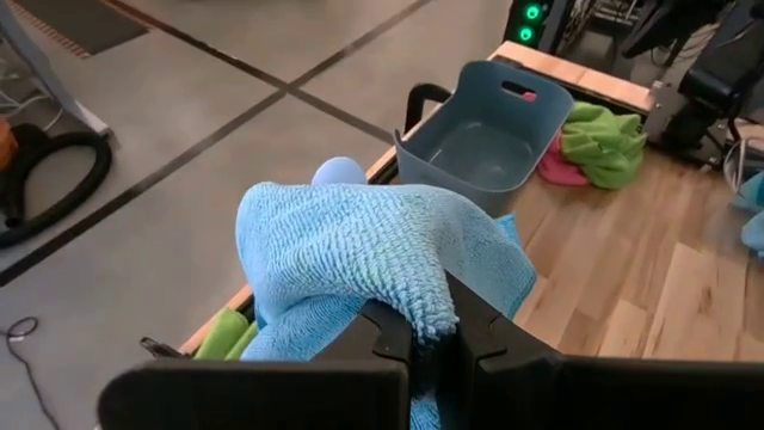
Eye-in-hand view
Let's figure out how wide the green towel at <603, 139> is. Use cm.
13.5 cm
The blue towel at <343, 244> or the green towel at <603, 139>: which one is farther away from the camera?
the green towel
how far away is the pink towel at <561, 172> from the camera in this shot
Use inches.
25.0 in
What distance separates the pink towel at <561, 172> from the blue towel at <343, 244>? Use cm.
62.3 cm
